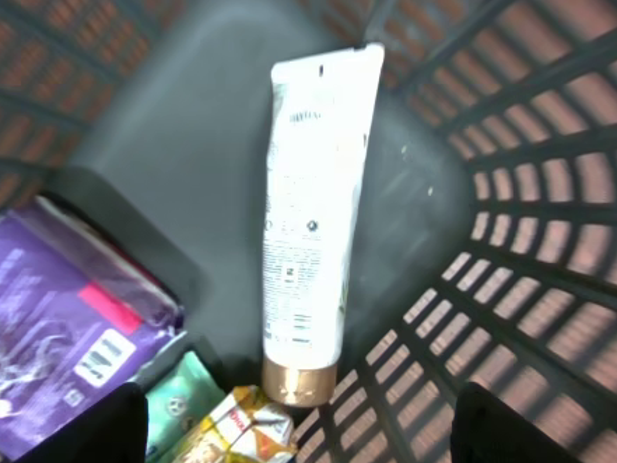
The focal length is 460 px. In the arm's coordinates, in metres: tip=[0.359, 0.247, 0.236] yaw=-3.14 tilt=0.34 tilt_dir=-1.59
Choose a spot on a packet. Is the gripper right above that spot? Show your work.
Packet: pixel (228, 456)
Going straight down, the gripper lands at: (288, 271)
Gap right in the picture ~ -0.034 m
Gap up in the picture ~ -0.112 m
Picture right, in the arm's axes = (cos(yaw), sin(yaw)) = (cos(-3.14), sin(-3.14)) = (-1.000, -0.002)
Picture up, in the arm's axes = (-sin(yaw), cos(yaw)) = (0.002, -1.000)
Move = gap right * picture right + gap up * picture up = -0.034 * (-1.000, -0.002) + (-0.112) * (0.002, -1.000) = (0.034, 0.112) m
New position = tip + move = (0.359, 0.247) + (0.034, 0.112) = (0.393, 0.359) m
Distance to move = sqrt(0.034**2 + 0.112**2) = 0.117 m
Lined up (within 0.02 m)? 0.117 >= 0.02, so no
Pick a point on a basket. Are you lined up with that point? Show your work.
Basket: pixel (543, 286)
Going straight down, the gripper lands at: (288, 271)
Gap right in the picture ~ 0.117 m
Gap up in the picture ~ 0.005 m (measured in the arm's xy plane; from this camera angle, the point appears below the landing spot)
Picture right, in the arm's axes = (cos(yaw), sin(yaw)) = (cos(-3.14), sin(-3.14)) = (-1.000, -0.002)
Picture up, in the arm's axes = (-sin(yaw), cos(yaw)) = (0.002, -1.000)
Move = gap right * picture right + gap up * picture up = 0.117 * (-1.000, -0.002) + 0.005 * (0.002, -1.000) = (-0.117, -0.005) m
New position = tip + move = (0.359, 0.247) + (-0.117, -0.005) = (0.242, 0.242) m
Distance to move = sqrt((-0.117)**2 + (-0.005)**2) = 0.117 m
Lined up (within 0.02 m)? 0.117 >= 0.02, so no
